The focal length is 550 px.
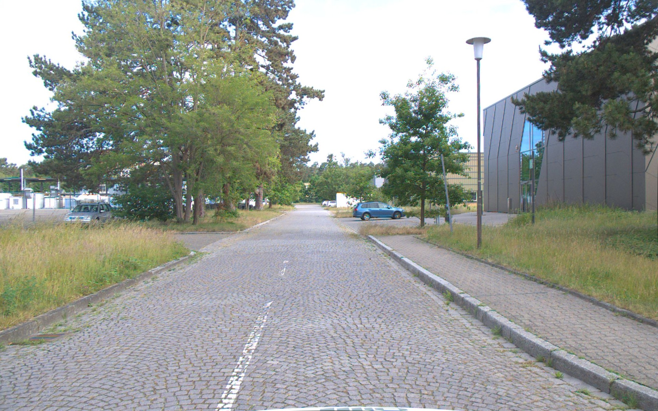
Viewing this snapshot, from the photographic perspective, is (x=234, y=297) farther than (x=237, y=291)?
No

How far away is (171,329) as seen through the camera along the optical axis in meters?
6.77

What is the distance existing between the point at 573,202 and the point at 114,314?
3071 cm

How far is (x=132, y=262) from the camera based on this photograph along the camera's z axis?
12.3 meters

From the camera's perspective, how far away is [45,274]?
9.51 m

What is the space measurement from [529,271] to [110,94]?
25191 millimetres

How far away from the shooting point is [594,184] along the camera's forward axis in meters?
34.2

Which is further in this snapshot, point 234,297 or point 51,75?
point 51,75

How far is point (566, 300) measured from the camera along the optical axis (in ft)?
26.3

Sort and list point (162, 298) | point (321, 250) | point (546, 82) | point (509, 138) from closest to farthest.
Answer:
point (162, 298) → point (321, 250) → point (546, 82) → point (509, 138)

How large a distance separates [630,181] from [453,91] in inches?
471

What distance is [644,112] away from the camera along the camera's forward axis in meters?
14.8

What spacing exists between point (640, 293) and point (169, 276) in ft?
31.2

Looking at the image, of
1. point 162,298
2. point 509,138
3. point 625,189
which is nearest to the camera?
point 162,298

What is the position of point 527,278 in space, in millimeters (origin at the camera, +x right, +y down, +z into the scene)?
(3541, 1341, 10138)

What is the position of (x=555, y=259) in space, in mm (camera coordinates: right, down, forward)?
(4387, 1076, 10999)

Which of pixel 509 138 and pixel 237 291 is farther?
pixel 509 138

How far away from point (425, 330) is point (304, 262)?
7.46 m

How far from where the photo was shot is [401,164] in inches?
986

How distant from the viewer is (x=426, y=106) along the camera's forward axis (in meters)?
25.9

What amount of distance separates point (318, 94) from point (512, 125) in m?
17.9

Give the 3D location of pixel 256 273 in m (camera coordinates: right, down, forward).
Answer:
(-1.69, 1.48, 12.05)

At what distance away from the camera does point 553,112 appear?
17299mm
